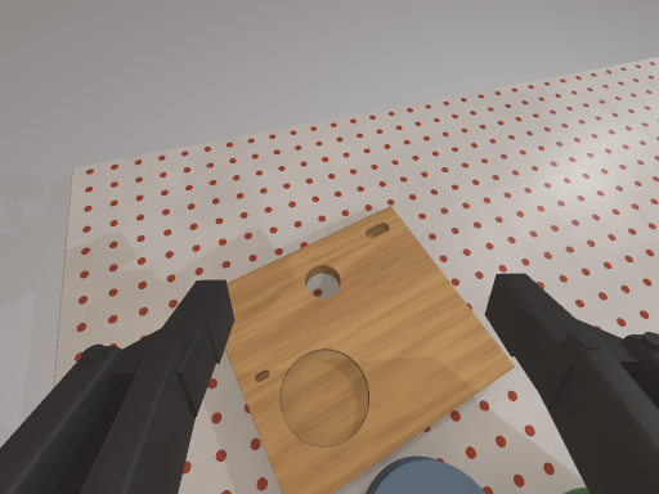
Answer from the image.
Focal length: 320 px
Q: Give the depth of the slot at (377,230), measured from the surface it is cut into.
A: 0.007 m
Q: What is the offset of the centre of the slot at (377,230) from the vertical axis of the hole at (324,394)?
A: 0.117 m
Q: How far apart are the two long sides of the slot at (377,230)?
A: 0.008 m
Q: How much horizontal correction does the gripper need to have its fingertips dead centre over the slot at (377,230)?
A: 0.092 m
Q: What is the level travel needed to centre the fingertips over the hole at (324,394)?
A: 0.025 m
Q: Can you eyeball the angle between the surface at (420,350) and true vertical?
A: 90 deg
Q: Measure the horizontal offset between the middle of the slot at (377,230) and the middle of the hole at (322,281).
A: 0.057 m
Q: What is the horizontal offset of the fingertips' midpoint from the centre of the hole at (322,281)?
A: 0.048 m
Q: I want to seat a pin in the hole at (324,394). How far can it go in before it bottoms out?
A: 0.006 m
